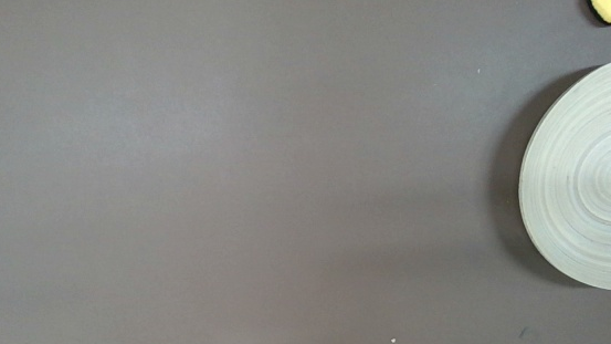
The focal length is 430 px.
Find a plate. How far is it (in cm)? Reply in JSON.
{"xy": [572, 179], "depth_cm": 56.1}
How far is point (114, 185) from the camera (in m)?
0.622
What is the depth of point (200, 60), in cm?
58.1
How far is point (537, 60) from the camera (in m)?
0.555
